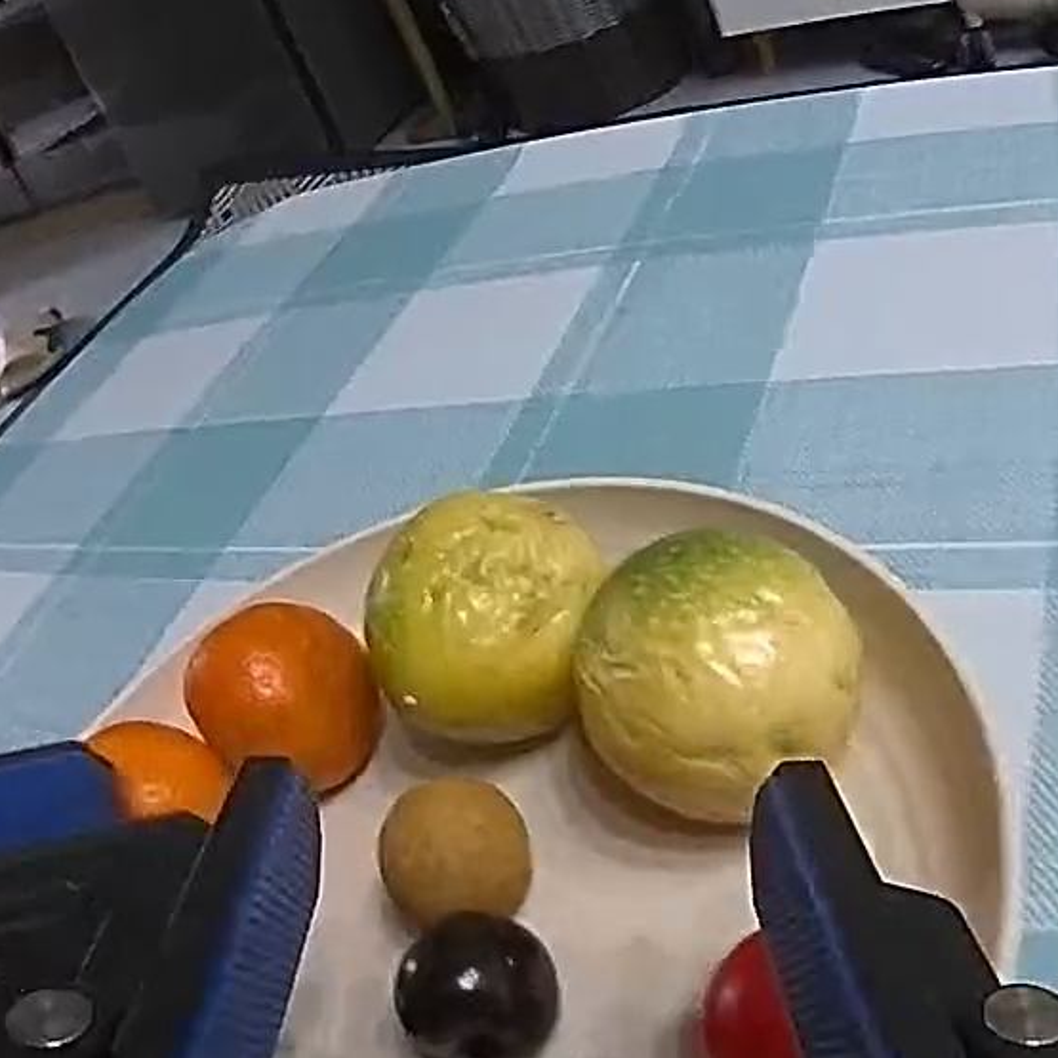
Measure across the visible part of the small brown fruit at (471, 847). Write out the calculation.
Actual size ≈ 2.7 cm
Opposite edges: (378, 862), (529, 838)
Apparent size = √((529 − 378)² + (862 − 838)²) = 153 px
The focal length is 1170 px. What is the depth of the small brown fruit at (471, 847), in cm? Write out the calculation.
Depth = focal length × actual size / apparent size = 1170 × 2.7 / 153 = 20.6 cm
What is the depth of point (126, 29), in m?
2.10
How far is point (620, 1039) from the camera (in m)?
0.18
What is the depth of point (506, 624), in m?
0.21
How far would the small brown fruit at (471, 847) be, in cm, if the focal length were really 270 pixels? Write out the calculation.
Depth = focal length × actual size / apparent size = 270 × 2.7 / 153 = 4.8 cm
